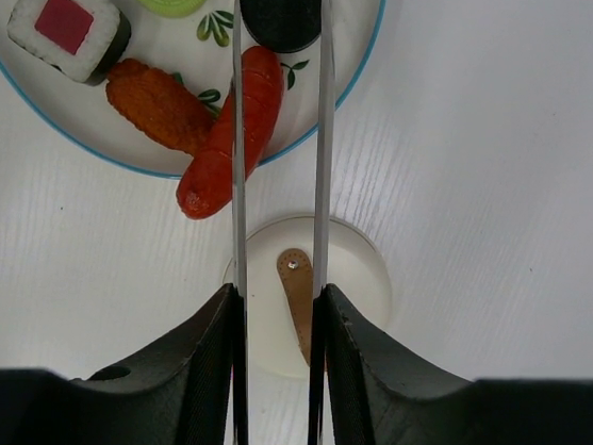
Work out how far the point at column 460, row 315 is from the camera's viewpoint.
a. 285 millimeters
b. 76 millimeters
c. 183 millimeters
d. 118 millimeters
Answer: a. 285 millimeters
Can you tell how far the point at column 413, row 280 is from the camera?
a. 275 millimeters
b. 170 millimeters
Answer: a. 275 millimeters
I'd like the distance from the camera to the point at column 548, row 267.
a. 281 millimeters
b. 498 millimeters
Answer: a. 281 millimeters
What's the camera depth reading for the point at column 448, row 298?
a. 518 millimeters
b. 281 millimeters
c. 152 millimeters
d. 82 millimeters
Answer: b. 281 millimeters
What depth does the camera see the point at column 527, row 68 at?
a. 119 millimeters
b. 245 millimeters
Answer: b. 245 millimeters
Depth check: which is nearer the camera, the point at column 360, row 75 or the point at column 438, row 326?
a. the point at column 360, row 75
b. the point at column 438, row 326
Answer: a. the point at column 360, row 75
